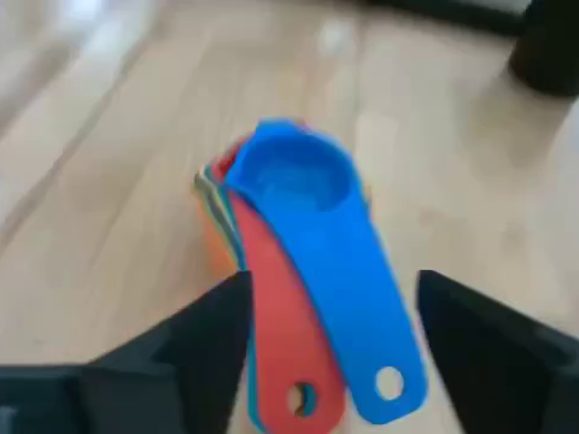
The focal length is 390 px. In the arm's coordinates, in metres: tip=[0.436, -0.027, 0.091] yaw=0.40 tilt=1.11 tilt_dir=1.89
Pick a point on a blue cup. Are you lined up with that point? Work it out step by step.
Blue cup: at (297, 181)
Going straight down, the gripper lands at: (316, 327)
Offset right in the picture ≈ -0.008 m
Offset up in the picture ≈ 0.064 m
Picture right, in the arm's axes = (cos(yaw), sin(yaw)) = (cos(0.40), sin(0.40)) = (0.921, 0.389)
Picture up, in the arm's axes = (-sin(yaw), cos(yaw)) = (-0.389, 0.921)
Move = offset right · picture right + offset up · picture up = -0.008 · (0.921, 0.389) + 0.064 · (-0.389, 0.921) = (-0.032, 0.056) m
Target = tip + move = (0.436, -0.027) + (-0.032, 0.056) = (0.404, 0.029) m
Length of the move = √((-0.032)² + 0.056²) = 0.064 m
Lined up (within 0.02 m)? 0.064 ≥ 0.02, so no
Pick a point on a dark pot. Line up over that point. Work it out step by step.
Dark pot: at (575, 39)
Going straight down, the gripper lands at: (316, 327)
Offset right in the picture ≈ 0.234 m
Offset up in the picture ≈ 0.280 m
Picture right, in the arm's axes = (cos(yaw), sin(yaw)) = (cos(0.40), sin(0.40)) = (0.921, 0.389)
Picture up, in the arm's axes = (-sin(yaw), cos(yaw)) = (-0.389, 0.921)
Move = offset right · picture right + offset up · picture up = 0.234 · (0.921, 0.389) + 0.280 · (-0.389, 0.921) = (0.107, 0.349) m
Target = tip + move = (0.436, -0.027) + (0.107, 0.349) = (0.543, 0.322) m
Length of the move = √(0.107² + 0.349²) = 0.365 m
Lined up already (within 0.02 m)? 0.365 ≥ 0.02, so no
